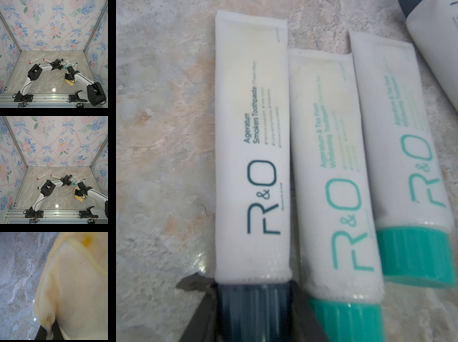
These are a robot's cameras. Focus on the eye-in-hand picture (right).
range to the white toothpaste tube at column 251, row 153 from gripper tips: 2 inches
